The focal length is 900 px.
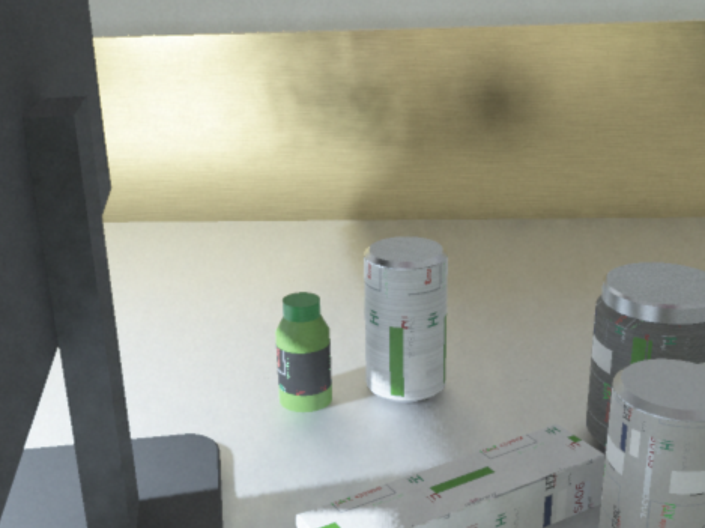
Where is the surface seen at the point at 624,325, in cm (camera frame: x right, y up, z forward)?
(18.3, -4.2, 61.2)

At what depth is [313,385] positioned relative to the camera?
0.707m

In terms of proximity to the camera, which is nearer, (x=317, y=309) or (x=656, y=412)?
(x=656, y=412)

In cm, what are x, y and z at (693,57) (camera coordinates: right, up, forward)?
(40.1, 24.2, 107.4)

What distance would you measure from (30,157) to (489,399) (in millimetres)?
426

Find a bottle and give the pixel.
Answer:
(304,354)

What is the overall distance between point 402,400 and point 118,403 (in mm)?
268

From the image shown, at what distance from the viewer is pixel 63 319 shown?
1.571 ft

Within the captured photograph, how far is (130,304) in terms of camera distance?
92.4 centimetres

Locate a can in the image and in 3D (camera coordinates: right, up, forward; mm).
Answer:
(666, 476), at (167, -113, 485)

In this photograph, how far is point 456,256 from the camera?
1034 millimetres

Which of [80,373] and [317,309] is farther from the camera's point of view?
[317,309]

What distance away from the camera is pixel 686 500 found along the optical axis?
48.8 cm

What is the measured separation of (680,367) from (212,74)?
29.53 inches

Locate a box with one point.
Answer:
(447, 515)

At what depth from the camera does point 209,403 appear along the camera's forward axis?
0.729 m

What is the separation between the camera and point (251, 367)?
2.582 ft

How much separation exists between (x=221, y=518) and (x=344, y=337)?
0.292 m

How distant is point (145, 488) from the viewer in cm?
60.4
